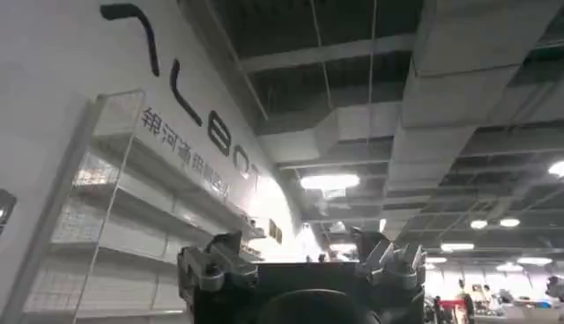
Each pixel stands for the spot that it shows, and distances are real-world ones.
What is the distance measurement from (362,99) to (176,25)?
11.183 ft

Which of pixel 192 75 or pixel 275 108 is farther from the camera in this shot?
pixel 275 108

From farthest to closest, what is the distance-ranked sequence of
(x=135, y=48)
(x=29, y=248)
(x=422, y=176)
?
(x=422, y=176)
(x=135, y=48)
(x=29, y=248)

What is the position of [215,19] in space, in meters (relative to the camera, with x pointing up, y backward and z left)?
(1.881, -3.690, 0.890)

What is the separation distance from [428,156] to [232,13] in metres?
4.818

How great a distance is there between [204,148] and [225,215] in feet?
2.812

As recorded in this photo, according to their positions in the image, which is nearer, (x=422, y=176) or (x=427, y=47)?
(x=427, y=47)

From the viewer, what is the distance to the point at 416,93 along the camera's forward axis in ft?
14.380

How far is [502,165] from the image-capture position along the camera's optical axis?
6.920 meters

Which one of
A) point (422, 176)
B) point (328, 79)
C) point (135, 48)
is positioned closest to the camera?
point (135, 48)

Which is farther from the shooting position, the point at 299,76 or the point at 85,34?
the point at 299,76

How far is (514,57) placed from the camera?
3.632m

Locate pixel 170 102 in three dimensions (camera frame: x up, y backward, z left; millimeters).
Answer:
(654, -2920, 1153)

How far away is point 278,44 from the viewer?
4315 mm

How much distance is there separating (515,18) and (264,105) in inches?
155.11

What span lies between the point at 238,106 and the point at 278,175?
9.481ft

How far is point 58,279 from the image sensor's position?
1546 millimetres

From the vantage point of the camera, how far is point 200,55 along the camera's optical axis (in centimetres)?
363.0

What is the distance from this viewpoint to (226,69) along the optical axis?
4.469 m

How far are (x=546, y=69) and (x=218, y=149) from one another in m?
5.254

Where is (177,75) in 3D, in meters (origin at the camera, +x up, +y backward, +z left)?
(0.981, -3.085, 1.145)

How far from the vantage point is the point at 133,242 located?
222.8 cm

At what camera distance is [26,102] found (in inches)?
60.81
